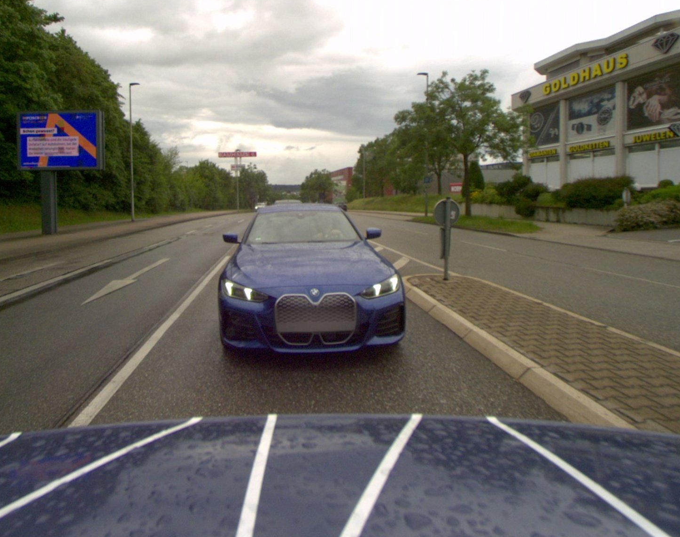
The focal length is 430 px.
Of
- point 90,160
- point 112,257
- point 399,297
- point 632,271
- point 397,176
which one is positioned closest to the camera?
point 399,297

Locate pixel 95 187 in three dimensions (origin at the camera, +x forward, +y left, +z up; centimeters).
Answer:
(3230, 2049, 656)

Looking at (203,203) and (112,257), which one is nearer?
(112,257)

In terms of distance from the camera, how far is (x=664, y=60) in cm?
2601

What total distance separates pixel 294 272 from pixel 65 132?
1866cm

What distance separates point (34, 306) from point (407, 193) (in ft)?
212

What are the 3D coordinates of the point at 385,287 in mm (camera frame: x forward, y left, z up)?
(4214, -378, -154)

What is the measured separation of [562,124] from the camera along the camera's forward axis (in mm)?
35271

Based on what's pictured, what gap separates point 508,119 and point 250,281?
23.1 meters

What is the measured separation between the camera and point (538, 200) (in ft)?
104

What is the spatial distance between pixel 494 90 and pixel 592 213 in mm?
8573

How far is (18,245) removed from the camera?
47.5ft

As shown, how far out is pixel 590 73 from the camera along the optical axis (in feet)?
102

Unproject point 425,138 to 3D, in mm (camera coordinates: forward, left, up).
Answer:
(24531, -4650, 7496)

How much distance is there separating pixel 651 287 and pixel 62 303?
1057 centimetres

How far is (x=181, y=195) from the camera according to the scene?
54.8 meters

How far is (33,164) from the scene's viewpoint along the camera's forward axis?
17149 mm

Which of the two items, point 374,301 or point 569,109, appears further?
point 569,109

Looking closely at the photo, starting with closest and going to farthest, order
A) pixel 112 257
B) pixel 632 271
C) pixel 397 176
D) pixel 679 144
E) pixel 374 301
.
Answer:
1. pixel 374 301
2. pixel 632 271
3. pixel 112 257
4. pixel 679 144
5. pixel 397 176

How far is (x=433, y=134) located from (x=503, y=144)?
5998 mm

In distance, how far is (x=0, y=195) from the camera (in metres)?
23.0

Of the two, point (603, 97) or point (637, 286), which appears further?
point (603, 97)

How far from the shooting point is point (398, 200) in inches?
2572
